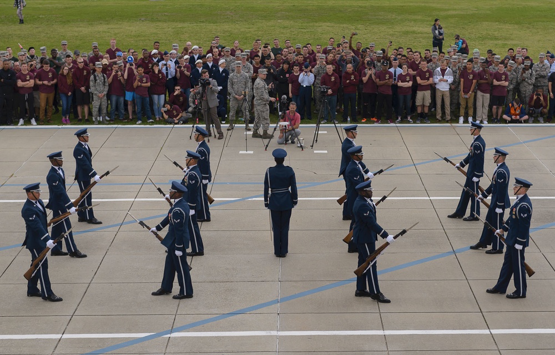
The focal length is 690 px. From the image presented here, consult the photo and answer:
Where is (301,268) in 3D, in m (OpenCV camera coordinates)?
(0.43, 1.60, 12.10)

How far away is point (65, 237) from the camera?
12.5 meters

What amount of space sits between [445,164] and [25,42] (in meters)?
21.8

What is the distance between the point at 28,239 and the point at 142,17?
2758cm

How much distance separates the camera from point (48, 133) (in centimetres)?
1992

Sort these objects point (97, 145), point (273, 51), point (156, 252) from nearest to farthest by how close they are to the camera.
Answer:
point (156, 252), point (97, 145), point (273, 51)

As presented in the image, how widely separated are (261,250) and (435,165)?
6.45 m

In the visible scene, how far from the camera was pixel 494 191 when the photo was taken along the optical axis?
12.4 m

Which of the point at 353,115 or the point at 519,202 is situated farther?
the point at 353,115

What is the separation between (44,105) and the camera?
68.4ft

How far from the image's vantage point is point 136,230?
13734mm

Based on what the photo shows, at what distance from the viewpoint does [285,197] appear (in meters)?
12.4

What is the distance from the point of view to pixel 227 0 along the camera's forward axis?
41.9 meters

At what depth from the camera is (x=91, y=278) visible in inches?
464

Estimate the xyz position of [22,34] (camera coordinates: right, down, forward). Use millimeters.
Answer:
(-12224, -6877, 32938)

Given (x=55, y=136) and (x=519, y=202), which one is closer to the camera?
(x=519, y=202)

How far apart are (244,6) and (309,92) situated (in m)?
20.2

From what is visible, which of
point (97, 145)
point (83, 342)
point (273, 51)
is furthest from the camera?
point (273, 51)

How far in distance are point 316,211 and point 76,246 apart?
495cm

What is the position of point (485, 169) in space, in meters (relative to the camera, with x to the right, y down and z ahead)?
(5.15, -0.20, 16.97)

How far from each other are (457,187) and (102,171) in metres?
8.61

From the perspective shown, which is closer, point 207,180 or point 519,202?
point 519,202

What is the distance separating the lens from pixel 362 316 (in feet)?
34.5
